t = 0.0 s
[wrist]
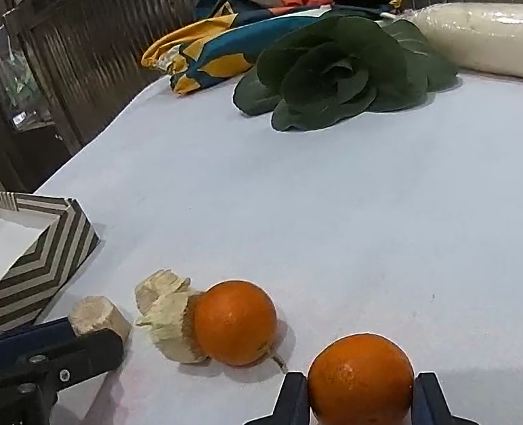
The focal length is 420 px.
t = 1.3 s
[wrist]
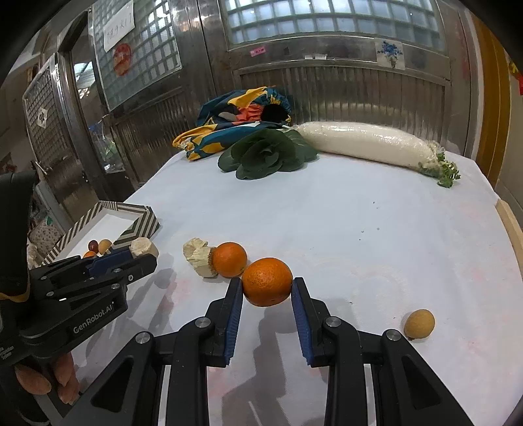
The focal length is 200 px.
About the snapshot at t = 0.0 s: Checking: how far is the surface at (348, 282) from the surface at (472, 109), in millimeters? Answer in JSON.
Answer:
{"answer_mm": 175}
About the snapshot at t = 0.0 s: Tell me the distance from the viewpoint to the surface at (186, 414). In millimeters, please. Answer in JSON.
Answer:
{"answer_mm": 148}
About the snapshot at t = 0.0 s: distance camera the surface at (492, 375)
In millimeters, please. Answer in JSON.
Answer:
{"answer_mm": 119}
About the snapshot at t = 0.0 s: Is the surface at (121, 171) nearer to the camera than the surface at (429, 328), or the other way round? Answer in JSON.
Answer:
{"answer": "surface at (429, 328)"}
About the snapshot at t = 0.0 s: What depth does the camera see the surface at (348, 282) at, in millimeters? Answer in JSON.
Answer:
{"answer_mm": 175}
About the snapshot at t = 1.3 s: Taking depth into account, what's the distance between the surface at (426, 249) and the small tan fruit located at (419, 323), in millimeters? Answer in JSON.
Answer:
{"answer_mm": 102}
